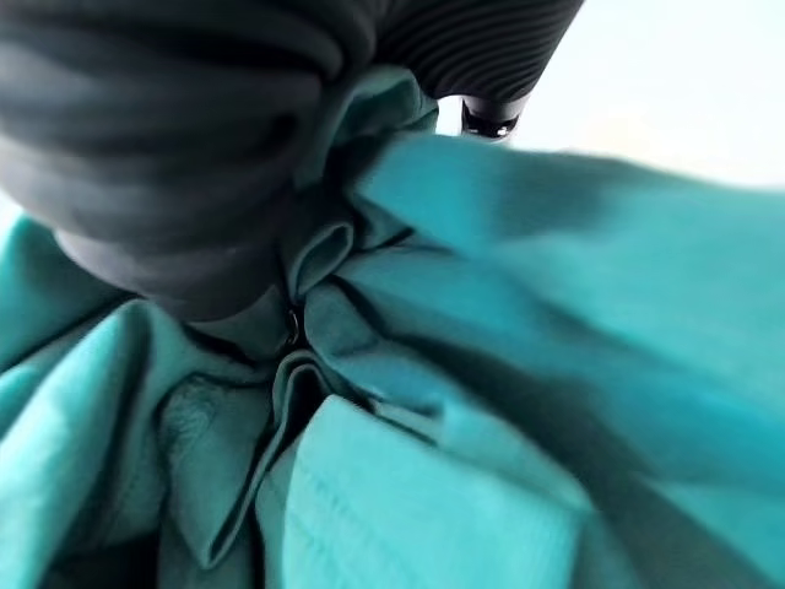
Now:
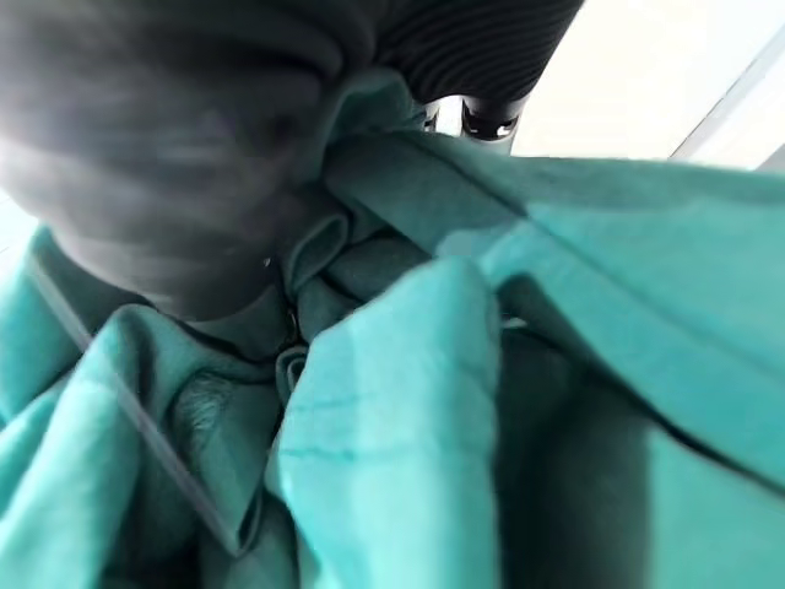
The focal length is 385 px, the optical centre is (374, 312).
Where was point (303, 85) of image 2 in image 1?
on the gripper
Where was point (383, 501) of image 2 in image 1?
out of view
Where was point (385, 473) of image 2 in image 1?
out of view
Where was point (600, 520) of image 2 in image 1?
out of view
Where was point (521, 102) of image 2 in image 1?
on the gripper
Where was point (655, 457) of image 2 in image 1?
out of view
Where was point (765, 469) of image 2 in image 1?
out of view
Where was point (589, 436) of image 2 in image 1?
out of view
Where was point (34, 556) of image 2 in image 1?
out of view
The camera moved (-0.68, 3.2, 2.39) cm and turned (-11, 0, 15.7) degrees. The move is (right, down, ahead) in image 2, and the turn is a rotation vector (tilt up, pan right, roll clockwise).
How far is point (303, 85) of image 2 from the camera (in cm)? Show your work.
In image 1: it moves with the camera, so can't triangulate
Estimated depth ≈ 6.5 cm
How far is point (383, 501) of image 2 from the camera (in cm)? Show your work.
In image 1: out of view, so can't triangulate
Estimated depth ≈ 6.0 cm
